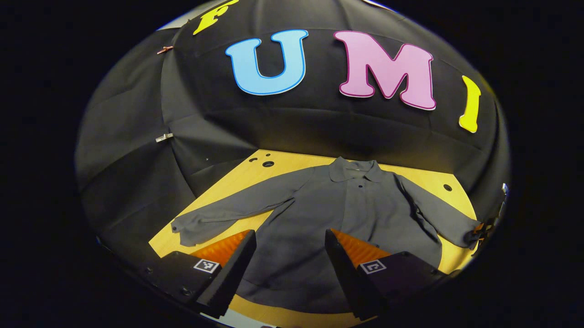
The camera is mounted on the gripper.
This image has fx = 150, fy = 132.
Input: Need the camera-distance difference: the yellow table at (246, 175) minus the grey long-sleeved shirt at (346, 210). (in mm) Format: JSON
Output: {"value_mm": 225}
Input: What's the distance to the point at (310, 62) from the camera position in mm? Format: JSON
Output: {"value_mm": 362}
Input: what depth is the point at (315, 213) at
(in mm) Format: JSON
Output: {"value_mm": 376}
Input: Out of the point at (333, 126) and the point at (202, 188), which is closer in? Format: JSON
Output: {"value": "point at (333, 126)"}
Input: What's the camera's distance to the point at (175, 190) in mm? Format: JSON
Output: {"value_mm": 648}
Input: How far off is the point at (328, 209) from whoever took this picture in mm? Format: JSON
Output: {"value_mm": 384}
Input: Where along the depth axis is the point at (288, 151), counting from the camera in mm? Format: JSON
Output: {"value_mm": 730}
